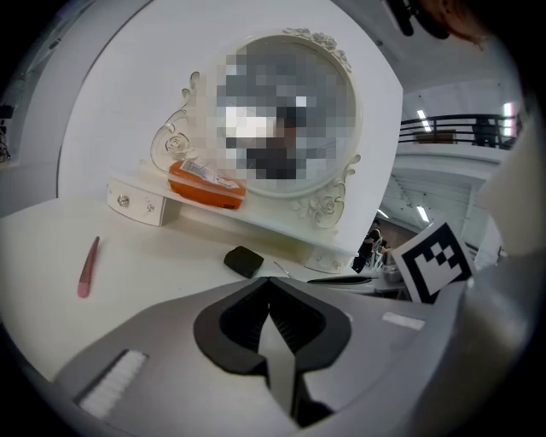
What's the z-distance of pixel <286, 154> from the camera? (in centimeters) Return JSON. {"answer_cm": 36.6}
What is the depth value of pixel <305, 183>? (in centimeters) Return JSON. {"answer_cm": 37.9}
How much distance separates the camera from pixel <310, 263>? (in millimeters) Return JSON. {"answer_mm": 346}
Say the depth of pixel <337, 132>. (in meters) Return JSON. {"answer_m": 0.375}
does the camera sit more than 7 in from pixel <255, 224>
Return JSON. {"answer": true}
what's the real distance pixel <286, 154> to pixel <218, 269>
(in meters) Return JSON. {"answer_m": 0.354}
